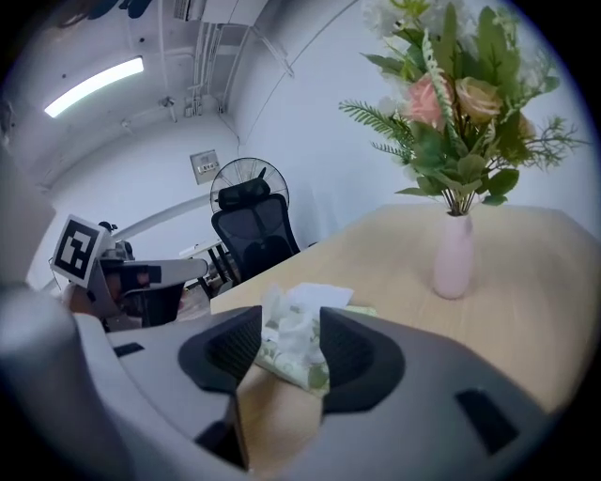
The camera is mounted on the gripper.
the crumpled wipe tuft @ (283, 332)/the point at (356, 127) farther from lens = The point at (356, 127).
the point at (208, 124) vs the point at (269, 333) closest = The point at (269, 333).
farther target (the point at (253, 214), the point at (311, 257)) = The point at (253, 214).
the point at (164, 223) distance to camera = 186.5 centimetres.
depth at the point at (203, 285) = 165.6 centimetres.
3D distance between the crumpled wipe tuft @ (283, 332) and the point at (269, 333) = 2.0 centimetres.
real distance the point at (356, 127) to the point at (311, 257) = 88.2 centimetres.
